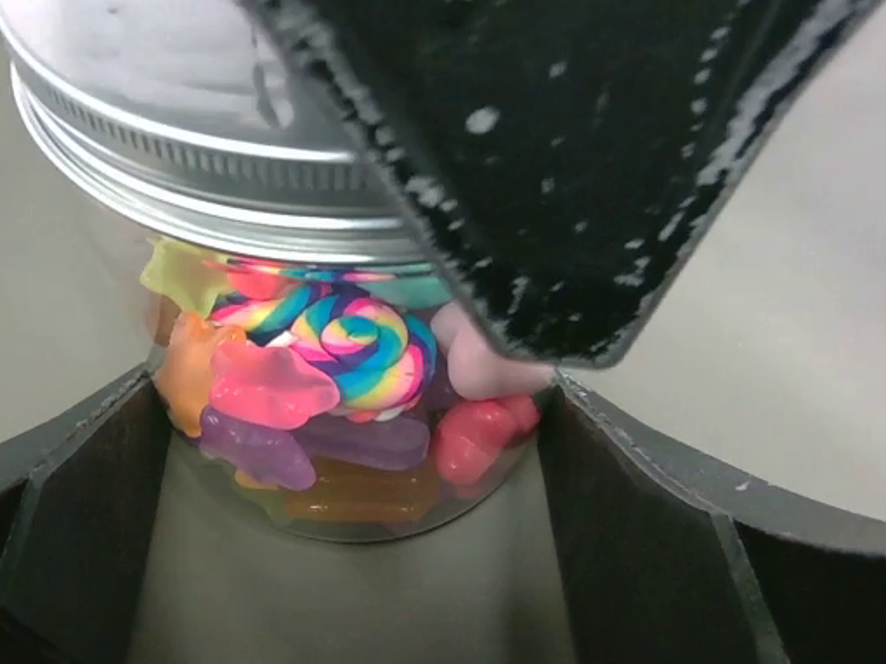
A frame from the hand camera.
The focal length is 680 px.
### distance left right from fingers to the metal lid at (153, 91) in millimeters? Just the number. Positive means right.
-20

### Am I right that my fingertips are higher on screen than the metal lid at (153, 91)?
no

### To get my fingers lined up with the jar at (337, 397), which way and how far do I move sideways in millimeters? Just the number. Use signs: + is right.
-2

